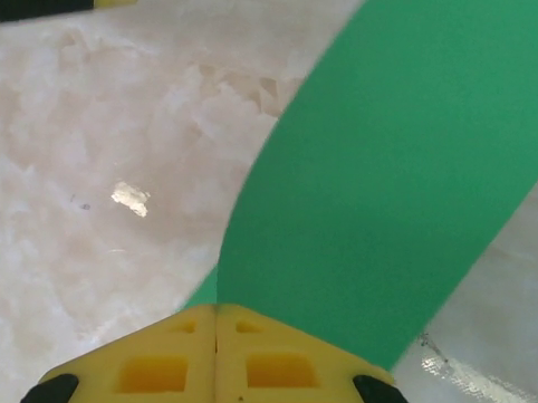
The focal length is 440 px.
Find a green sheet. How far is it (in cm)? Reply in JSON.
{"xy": [432, 116], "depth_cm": 21.3}
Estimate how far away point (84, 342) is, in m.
0.217
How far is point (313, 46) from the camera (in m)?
0.239
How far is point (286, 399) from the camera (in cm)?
5.8
